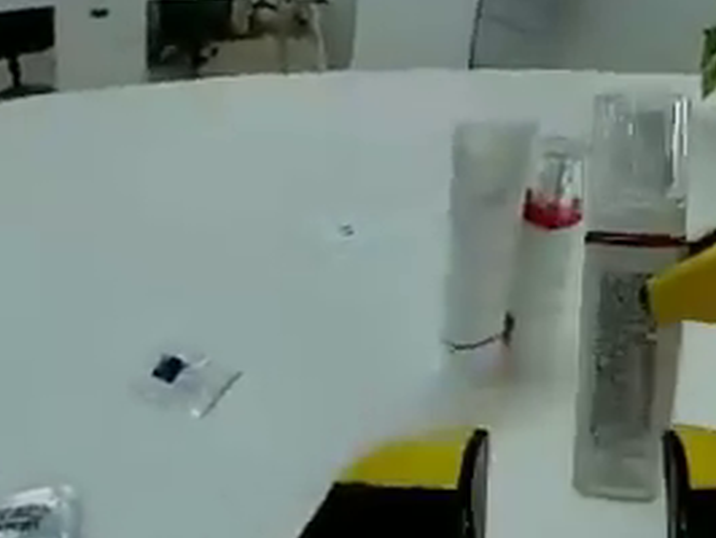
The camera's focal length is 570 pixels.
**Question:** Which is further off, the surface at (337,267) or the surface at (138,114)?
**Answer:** Between the surface at (337,267) and the surface at (138,114), the object deeper in the scene is the surface at (138,114).

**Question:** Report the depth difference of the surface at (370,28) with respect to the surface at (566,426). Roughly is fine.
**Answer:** How much farther the surface at (370,28) is than the surface at (566,426) from the camera: 2251 mm.

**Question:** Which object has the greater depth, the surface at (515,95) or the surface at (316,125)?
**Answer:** Checking the surface at (515,95) against the surface at (316,125), the farther from the camera turns out to be the surface at (515,95).

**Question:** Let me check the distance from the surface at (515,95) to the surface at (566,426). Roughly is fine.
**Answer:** The 3D distance between the surface at (515,95) and the surface at (566,426) comes to 823 mm.

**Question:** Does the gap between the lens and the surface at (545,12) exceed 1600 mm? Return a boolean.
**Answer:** true

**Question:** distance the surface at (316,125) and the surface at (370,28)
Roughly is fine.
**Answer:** Measured in 3D, the distance from the surface at (316,125) to the surface at (370,28) is 2022 mm.

